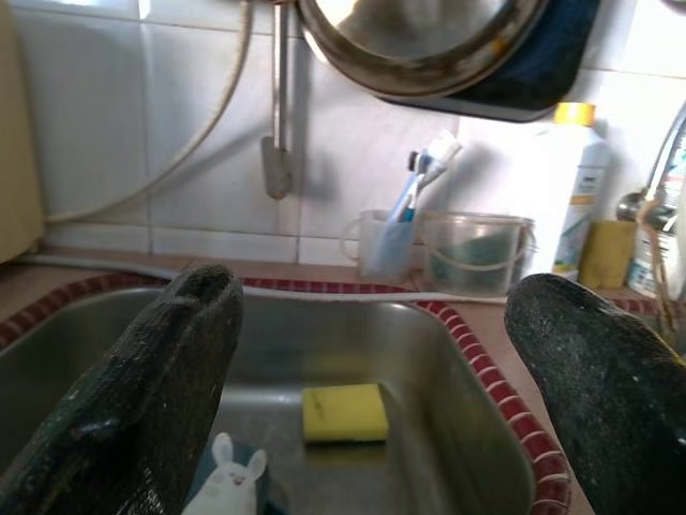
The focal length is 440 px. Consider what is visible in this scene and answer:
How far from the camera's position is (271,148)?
465mm

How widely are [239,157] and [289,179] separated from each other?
3.33 inches

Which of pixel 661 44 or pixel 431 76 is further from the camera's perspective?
pixel 661 44

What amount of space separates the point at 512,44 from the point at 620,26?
184 mm

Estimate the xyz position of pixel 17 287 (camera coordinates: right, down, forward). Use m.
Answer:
(-0.330, 0.033, 0.434)

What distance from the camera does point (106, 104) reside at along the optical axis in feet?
1.665

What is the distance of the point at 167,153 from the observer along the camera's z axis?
1.733ft

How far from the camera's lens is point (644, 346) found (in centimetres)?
6.8

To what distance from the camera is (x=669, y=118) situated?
1.820ft

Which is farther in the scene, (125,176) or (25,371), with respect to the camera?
(125,176)

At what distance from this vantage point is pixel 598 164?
480 millimetres

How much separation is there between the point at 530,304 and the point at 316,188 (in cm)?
47.6

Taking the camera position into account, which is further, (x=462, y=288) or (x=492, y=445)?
(x=462, y=288)

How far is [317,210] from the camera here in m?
0.564

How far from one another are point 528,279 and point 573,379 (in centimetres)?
2.8

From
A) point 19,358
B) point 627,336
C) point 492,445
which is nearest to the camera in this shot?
point 627,336

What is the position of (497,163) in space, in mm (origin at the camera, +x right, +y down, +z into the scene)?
(199, -118, 560)

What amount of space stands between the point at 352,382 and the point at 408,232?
19.9 centimetres

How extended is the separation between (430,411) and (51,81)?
0.565 metres

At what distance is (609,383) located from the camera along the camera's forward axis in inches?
2.71

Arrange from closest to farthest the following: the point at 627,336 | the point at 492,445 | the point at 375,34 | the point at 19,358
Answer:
the point at 627,336 → the point at 492,445 → the point at 19,358 → the point at 375,34

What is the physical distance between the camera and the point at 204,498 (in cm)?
31.9

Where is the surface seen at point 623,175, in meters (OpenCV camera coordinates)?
(0.374, -0.106, 0.574)
